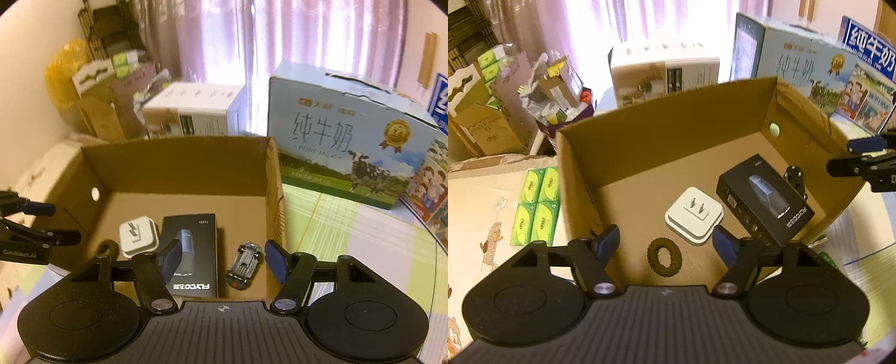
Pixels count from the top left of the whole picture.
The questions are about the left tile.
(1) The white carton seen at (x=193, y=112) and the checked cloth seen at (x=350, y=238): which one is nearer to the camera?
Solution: the checked cloth
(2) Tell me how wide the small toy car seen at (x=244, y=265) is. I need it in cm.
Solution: 3.2 cm
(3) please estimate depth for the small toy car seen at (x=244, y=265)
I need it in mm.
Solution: 265 mm
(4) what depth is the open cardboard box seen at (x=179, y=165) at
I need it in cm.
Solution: 32.1 cm
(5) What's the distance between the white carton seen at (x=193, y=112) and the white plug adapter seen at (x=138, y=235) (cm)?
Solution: 22.0 cm
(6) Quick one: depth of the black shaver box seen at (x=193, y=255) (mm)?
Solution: 252 mm
